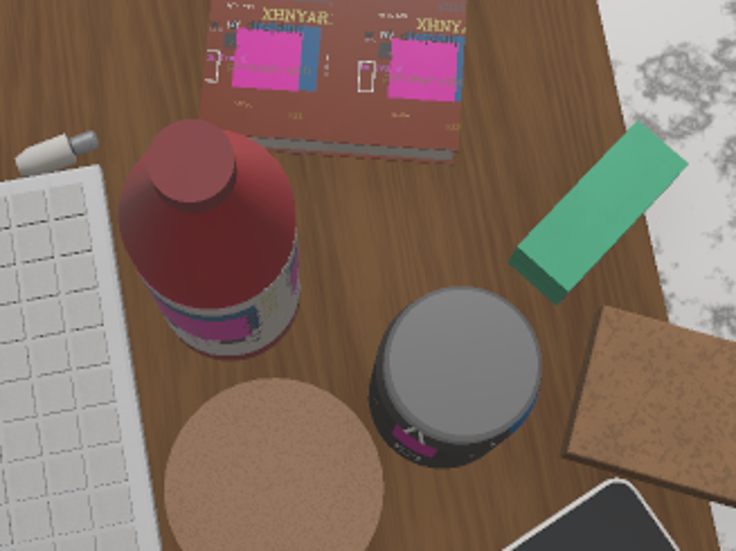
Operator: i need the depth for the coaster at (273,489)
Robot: 22.6 inches
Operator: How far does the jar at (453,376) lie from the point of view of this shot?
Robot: 19.4 inches
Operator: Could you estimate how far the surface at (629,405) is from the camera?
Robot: 22.6 inches
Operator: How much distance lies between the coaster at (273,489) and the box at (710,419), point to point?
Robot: 8.1 inches
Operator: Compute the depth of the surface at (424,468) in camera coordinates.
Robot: 23.0 inches
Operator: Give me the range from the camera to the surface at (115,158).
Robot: 24.2 inches
